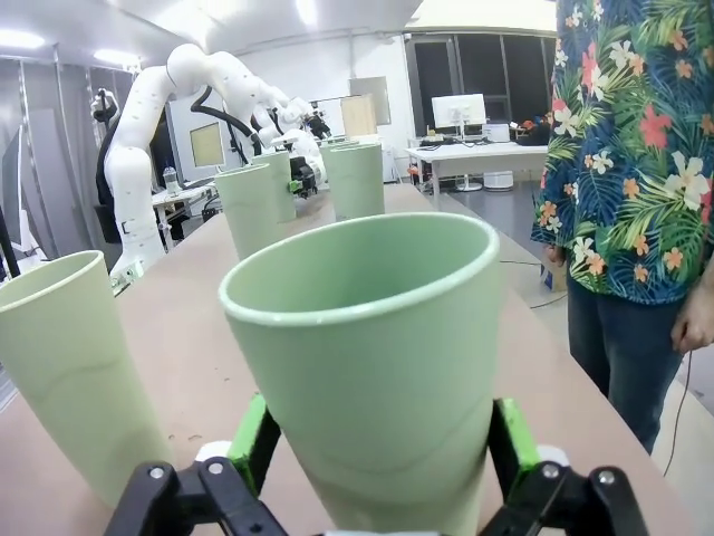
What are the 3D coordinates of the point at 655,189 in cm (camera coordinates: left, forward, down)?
(-38.5, 40.8, -12.1)

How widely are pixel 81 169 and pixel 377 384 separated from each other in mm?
4737

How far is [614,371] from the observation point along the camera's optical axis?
0.594 meters

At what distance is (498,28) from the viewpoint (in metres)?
5.405

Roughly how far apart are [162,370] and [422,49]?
6588 millimetres

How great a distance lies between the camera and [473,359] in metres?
0.081

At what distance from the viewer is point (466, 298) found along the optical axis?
2.89 inches

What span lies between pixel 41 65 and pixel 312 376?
461.5cm

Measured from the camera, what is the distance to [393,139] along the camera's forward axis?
20.049 feet

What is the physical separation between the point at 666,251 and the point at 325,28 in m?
5.890

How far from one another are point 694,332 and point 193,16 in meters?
4.845

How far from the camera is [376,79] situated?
5687mm

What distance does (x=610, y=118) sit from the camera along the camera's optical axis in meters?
0.435

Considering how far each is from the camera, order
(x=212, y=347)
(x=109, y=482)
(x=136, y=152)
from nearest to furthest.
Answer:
(x=109, y=482) < (x=212, y=347) < (x=136, y=152)

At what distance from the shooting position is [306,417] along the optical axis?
0.082 meters

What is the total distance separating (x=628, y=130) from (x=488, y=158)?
1.450 meters

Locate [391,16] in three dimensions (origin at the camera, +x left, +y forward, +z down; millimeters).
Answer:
(-471, 4843, -3809)

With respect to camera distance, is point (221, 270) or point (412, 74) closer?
point (221, 270)

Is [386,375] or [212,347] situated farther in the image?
[212,347]

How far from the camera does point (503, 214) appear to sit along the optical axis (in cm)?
398.1

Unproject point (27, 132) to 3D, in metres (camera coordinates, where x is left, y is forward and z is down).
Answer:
(3.043, 2.588, -1.380)

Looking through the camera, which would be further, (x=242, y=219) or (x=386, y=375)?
(x=242, y=219)

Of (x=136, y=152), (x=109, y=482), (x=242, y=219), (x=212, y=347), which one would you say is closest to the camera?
(x=109, y=482)
